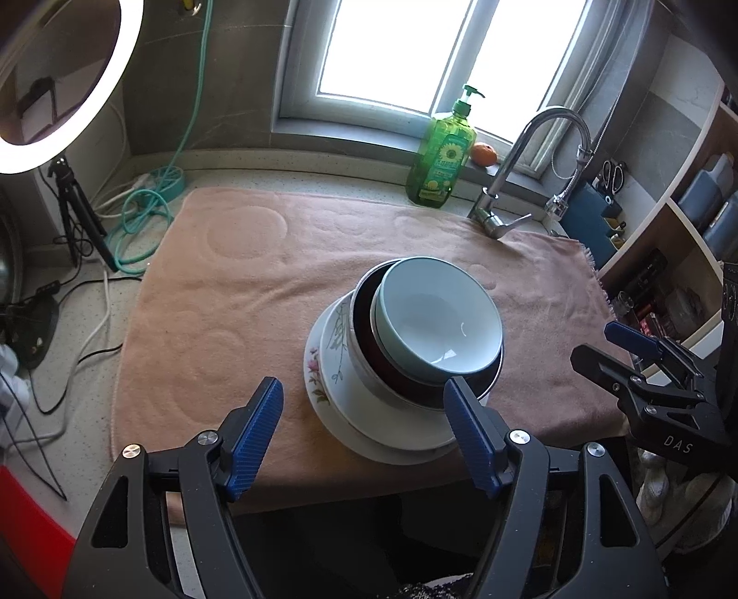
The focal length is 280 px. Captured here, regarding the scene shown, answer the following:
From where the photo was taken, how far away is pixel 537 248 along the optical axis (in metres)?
0.548

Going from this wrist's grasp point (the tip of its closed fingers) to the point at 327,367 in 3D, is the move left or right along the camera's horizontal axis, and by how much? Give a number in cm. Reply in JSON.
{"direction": "left", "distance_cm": 3.1}

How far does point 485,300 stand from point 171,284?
0.355 metres

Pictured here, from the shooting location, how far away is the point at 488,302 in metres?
0.235

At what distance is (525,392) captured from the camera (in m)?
0.333

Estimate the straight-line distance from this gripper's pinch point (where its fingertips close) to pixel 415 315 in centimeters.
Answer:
11.6

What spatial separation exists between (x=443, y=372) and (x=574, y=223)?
76.8cm

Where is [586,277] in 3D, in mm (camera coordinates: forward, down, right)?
(539, -70, 546)

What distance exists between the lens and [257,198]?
0.424 meters

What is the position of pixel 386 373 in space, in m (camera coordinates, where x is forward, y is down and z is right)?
(0.191, 0.046, 0.015)

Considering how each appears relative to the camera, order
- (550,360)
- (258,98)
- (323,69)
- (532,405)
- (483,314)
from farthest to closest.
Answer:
(323,69)
(258,98)
(550,360)
(532,405)
(483,314)

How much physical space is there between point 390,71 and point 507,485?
0.758 metres

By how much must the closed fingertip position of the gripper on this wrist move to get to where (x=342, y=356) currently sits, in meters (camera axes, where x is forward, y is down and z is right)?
(0.117, 0.010, -0.019)

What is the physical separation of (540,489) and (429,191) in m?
0.580

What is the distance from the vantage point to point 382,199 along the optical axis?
0.561 meters

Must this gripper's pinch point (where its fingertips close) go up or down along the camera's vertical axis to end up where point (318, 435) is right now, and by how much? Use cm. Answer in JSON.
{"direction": "down", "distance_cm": 9.1}

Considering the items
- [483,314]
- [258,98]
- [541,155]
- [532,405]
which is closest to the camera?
[483,314]

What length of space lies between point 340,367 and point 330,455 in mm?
91

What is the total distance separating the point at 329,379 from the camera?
233 millimetres

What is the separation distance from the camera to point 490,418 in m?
0.084

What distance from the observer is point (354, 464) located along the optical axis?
0.244 metres

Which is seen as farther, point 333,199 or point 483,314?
point 333,199

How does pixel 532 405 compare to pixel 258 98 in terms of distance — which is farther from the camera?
pixel 258 98

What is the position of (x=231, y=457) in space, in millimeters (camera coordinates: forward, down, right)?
(66, 43, -38)

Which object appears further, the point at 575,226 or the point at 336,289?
the point at 575,226

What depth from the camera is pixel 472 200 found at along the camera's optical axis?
66.0 centimetres

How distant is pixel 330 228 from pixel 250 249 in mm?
126
